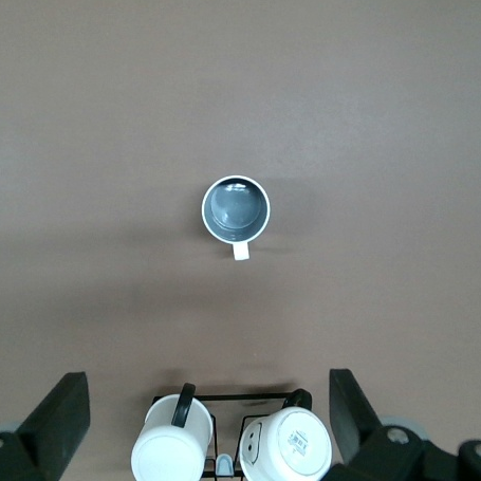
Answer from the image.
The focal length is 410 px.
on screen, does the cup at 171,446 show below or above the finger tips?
below
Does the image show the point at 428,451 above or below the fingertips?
below
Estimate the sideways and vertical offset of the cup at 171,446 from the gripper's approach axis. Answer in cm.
6.1 cm to the left / 22.6 cm down
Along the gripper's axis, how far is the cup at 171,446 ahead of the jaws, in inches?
11.1 in
